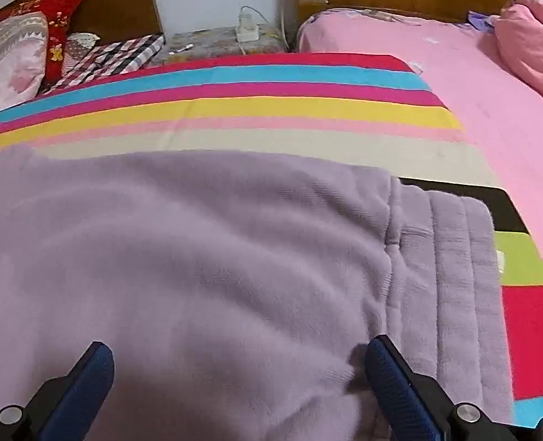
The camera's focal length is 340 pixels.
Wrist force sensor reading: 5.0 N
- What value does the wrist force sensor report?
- The wrist force sensor reports 5.0 N.
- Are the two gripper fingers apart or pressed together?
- Apart
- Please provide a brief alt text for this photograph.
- Gripper above lavender cloth on striped fabric
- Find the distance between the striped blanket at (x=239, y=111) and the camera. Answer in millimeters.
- It's roughly 291 mm from the lens.
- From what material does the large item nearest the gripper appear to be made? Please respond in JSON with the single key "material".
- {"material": "fabric"}
